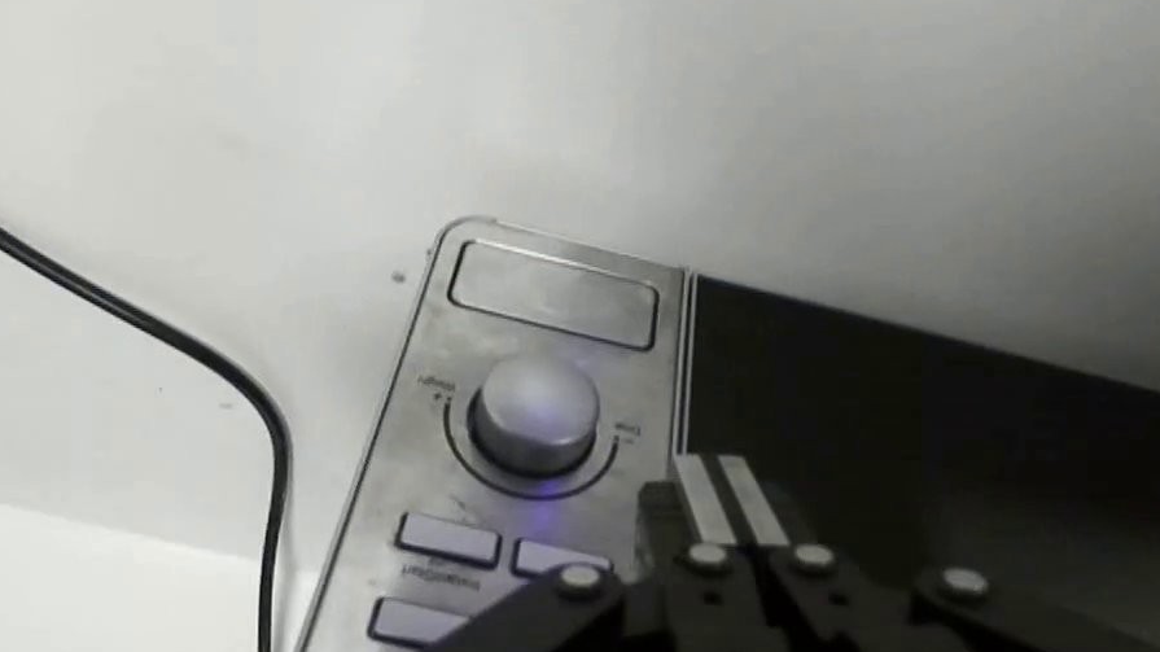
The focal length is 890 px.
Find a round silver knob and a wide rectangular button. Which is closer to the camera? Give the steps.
Round silver knob: pixel (538, 410), depth ≈ 21.7 cm
Wide rectangular button: pixel (555, 296), depth ≈ 25.5 cm
Comparison: 21.7 < 25.5
Closer: round silver knob
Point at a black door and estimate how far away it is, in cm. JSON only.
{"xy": [964, 460], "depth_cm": 24.9}
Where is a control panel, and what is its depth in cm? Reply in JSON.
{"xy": [393, 486], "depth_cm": 20.9}
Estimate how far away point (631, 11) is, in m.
0.228
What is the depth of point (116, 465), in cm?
45.2
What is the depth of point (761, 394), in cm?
24.9
